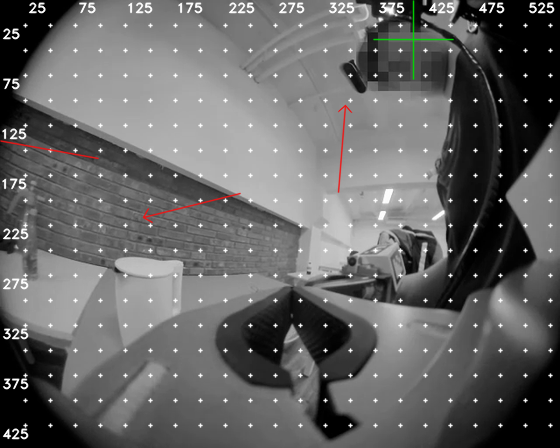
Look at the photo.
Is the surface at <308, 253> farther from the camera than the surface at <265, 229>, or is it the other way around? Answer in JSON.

{"answer": "surface at <308, 253>"}

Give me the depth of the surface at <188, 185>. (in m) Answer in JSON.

{"answer_m": 0.78}

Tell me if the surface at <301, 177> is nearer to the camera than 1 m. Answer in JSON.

{"answer": false}

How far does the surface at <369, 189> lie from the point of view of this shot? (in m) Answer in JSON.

{"answer_m": 1.84}

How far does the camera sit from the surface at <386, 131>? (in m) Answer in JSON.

{"answer_m": 1.66}

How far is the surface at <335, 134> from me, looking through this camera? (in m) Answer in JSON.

{"answer_m": 2.00}

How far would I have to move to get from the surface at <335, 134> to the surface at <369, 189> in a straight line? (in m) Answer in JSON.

{"answer_m": 1.14}

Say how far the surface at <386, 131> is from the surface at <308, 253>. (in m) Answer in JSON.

{"answer_m": 2.50}

